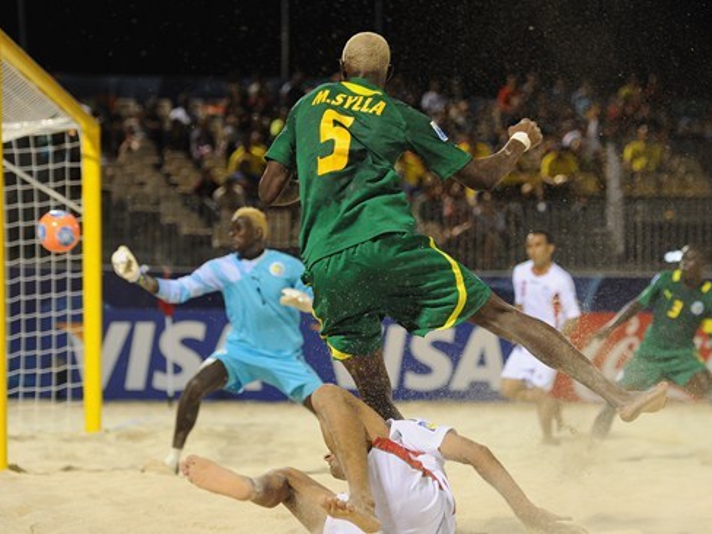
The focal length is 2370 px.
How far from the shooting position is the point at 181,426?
1689 cm

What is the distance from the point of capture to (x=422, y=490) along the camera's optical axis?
9.01 metres

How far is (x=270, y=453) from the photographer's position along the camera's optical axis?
19.5 m

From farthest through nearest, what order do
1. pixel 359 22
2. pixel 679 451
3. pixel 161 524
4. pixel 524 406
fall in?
pixel 359 22 > pixel 524 406 > pixel 679 451 > pixel 161 524

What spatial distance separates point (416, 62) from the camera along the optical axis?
39.2m

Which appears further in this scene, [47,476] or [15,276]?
[15,276]

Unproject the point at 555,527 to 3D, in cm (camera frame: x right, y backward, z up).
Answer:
(90, -1067, -117)

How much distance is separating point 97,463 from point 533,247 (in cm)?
451

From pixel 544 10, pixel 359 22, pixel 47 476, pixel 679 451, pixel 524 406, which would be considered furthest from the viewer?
pixel 359 22

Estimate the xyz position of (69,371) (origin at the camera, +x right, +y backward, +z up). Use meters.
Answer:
(-2.91, -24.09, -1.06)

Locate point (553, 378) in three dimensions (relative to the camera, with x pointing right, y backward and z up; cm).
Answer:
(164, -1966, -93)

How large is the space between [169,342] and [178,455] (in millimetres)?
8947

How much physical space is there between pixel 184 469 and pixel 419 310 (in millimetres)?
2038

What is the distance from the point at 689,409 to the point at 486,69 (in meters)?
17.4

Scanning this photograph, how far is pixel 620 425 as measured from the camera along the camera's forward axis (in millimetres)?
21540

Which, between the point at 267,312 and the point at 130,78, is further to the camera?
the point at 130,78

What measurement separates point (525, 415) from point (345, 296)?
13.5m

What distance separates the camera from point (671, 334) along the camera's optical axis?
740 inches

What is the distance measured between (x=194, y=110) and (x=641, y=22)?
8.91m

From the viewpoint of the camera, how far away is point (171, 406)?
2547 cm

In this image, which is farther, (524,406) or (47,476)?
(524,406)

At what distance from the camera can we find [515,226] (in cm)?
2744

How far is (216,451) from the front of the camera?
1953 cm
